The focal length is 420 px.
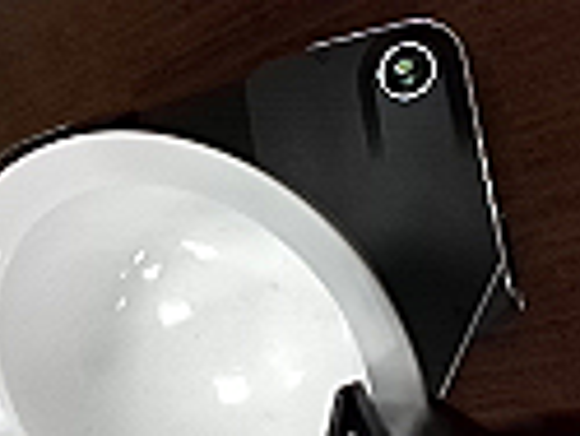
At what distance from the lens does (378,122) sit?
16.14 inches

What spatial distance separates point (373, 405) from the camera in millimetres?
128

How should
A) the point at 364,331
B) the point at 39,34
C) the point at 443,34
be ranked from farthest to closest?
the point at 39,34 > the point at 443,34 > the point at 364,331

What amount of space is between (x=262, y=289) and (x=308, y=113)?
1.021ft

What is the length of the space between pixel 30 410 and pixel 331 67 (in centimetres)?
37.8

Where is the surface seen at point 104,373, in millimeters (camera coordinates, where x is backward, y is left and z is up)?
(-171, 73, -62)

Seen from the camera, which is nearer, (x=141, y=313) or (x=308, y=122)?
(x=141, y=313)

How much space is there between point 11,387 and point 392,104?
1.183 feet

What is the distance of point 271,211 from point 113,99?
75.1 cm

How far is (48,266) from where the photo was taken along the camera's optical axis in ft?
0.540

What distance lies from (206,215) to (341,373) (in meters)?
0.077

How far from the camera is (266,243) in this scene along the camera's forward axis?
159 mm

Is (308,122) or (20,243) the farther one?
(308,122)

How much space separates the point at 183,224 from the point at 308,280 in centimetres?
5.3

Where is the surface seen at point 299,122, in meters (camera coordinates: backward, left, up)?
(-0.444, -0.010, 0.101)

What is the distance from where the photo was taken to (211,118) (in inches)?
22.77

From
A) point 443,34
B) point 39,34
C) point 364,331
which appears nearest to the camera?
point 364,331

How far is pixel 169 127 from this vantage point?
2.148 ft

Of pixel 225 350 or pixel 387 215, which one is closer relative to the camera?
pixel 225 350

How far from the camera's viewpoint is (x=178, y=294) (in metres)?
0.172

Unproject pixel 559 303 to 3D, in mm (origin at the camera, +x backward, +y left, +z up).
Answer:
(-462, -310, -99)

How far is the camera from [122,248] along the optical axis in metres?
0.170

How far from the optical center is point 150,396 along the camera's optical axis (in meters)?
0.167
